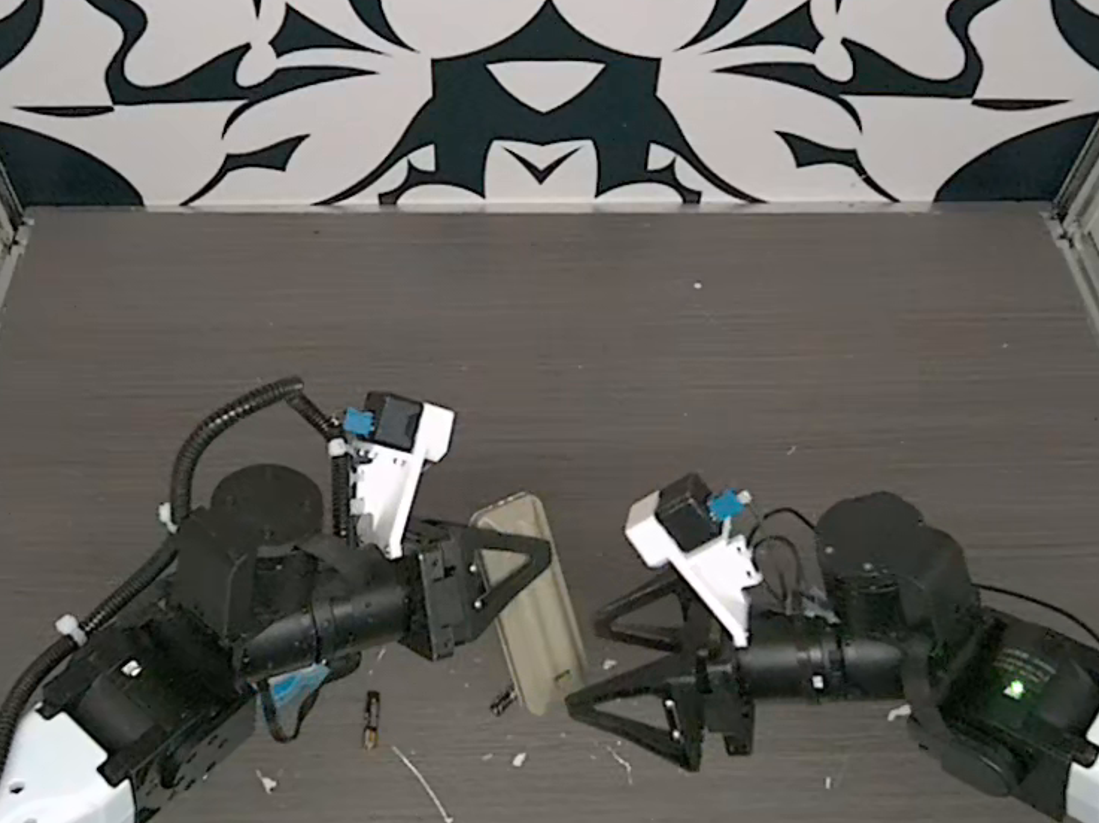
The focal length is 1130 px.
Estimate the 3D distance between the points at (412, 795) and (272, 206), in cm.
67.0
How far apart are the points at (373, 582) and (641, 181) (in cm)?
73.2
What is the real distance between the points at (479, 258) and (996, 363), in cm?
54.5
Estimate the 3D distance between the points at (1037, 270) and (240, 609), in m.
1.00
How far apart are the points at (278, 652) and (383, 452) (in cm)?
12.2
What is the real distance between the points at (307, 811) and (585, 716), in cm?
30.6
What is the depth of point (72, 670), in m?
0.55
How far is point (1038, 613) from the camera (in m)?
0.61
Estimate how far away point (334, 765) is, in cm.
86.1
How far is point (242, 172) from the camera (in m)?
1.23
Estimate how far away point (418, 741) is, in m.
0.88
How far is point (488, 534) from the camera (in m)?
0.66
